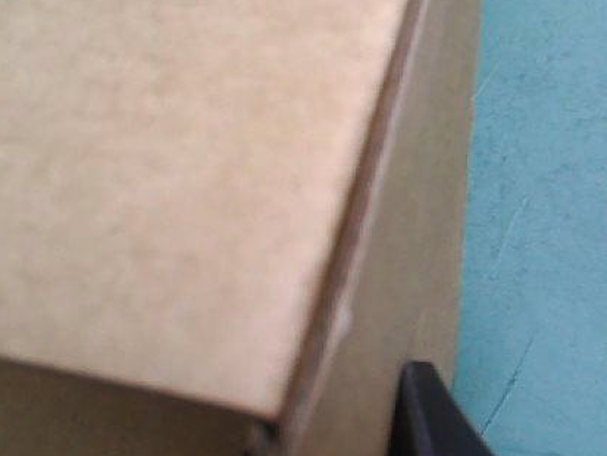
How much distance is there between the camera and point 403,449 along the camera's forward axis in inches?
3.79

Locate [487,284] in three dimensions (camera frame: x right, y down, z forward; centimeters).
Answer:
(6.2, 1.9, 24.1)

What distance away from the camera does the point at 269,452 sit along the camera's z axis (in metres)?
0.058

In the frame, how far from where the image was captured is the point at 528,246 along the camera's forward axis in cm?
24.2

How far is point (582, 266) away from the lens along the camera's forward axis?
0.236 meters

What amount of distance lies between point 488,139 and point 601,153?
3.9 cm

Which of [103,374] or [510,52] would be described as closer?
[103,374]

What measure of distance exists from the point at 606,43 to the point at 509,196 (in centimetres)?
7.0

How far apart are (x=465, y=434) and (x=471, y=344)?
0.481 feet

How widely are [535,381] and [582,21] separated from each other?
0.136m

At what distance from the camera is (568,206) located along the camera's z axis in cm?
24.4

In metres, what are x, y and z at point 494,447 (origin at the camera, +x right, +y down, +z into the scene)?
(0.060, 0.069, 0.224)

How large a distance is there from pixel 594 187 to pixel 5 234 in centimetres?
21.7

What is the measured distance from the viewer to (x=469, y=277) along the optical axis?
243 mm

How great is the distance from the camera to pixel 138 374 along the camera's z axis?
2.38 inches

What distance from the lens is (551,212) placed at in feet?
0.803

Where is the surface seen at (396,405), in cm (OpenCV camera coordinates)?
(1.3, 2.6, 10.4)

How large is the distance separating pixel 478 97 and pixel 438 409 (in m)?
0.186

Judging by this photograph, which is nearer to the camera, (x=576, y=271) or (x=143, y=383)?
(x=143, y=383)

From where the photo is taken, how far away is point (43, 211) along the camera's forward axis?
70 mm
